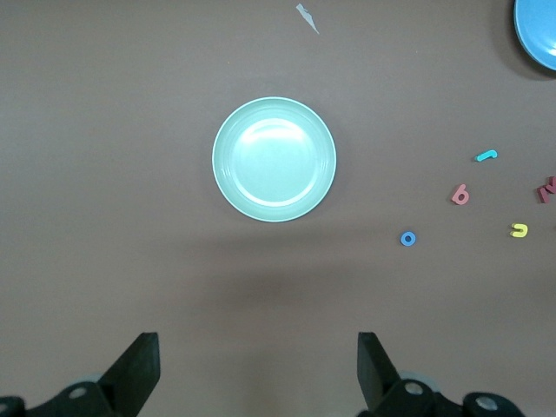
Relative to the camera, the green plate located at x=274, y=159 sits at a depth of 55.0 cm.
